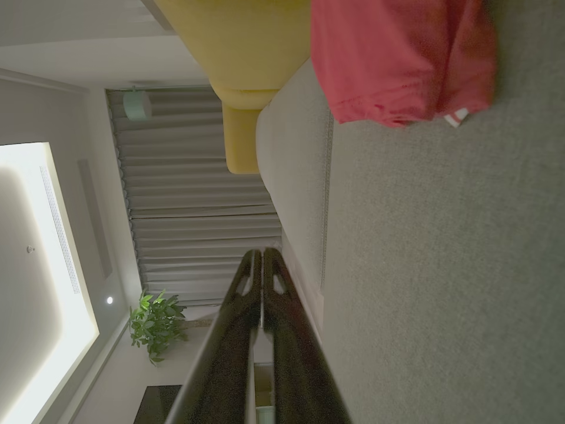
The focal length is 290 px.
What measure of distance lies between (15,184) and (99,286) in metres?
1.61

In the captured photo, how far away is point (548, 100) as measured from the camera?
11.6cm

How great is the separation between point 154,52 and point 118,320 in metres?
3.40

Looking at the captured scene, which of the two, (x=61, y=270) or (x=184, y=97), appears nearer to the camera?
(x=61, y=270)

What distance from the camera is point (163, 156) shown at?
361.8cm

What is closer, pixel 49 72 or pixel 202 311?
pixel 49 72

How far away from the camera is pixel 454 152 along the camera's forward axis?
16.1 centimetres

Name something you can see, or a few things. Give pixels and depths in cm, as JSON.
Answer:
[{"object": "red garment", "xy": [400, 58], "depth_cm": 15.1}]

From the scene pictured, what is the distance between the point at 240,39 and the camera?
0.65 meters

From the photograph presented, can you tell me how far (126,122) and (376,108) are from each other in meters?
3.97

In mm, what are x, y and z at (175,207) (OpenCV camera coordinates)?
(-1421, -60, 3775)

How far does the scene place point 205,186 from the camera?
3.76 m

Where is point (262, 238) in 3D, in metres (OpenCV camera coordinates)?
(-0.276, 0.365, 3.995)

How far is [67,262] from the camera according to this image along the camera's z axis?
2.73 metres

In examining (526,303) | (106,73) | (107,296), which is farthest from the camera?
(107,296)

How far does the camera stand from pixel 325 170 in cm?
57.7

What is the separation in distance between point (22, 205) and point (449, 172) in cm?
309.9

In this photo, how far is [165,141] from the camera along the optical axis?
3.58m
